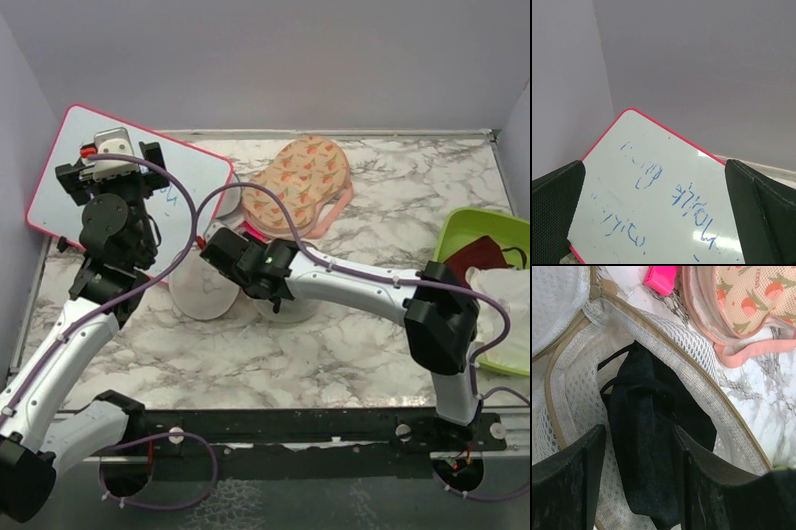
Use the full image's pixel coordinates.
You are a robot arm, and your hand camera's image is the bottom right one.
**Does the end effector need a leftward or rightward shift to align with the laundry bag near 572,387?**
Left.

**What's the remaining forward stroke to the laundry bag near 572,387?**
19 millimeters.

